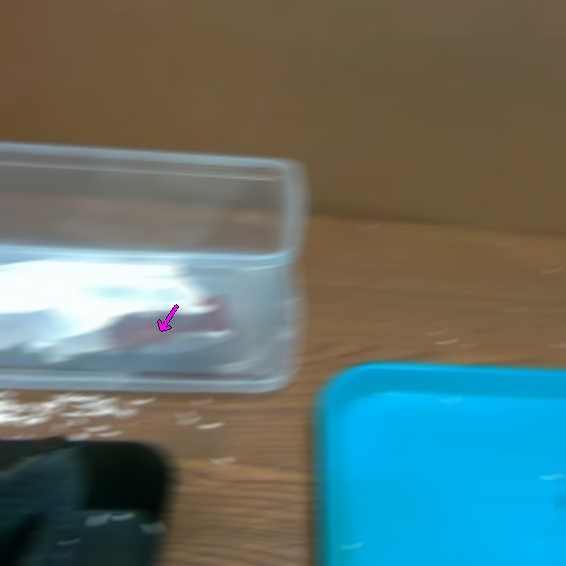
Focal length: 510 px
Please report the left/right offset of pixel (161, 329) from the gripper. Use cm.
10.6 centimeters left
